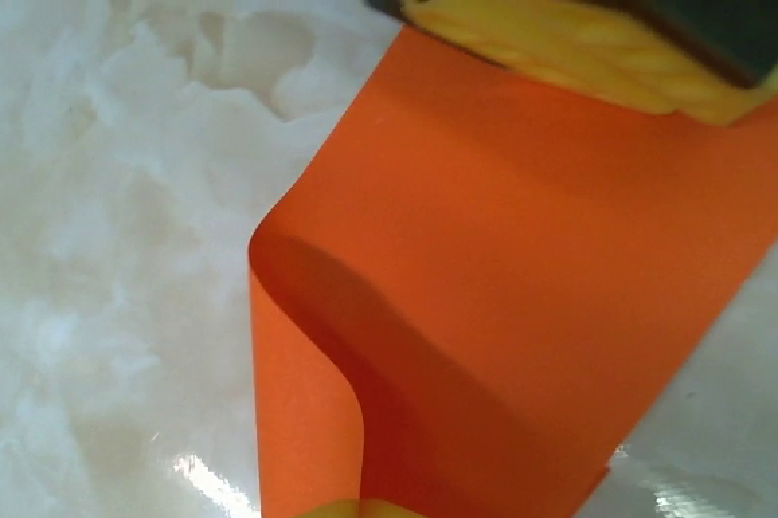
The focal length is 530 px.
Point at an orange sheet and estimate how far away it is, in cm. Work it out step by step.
Pixel: (501, 254)
Opposite edges: (250, 261), (695, 345)
Size in the image = √((695 - 250)² + (345 - 261)²) = 453 px
True size ≈ 10.2 cm
Distance from the camera = focal length · true size / size in the image = 530 · 10.2 / 453 = 11.9 cm
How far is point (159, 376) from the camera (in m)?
0.141
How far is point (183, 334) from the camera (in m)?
0.140
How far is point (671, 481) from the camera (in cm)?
10.3
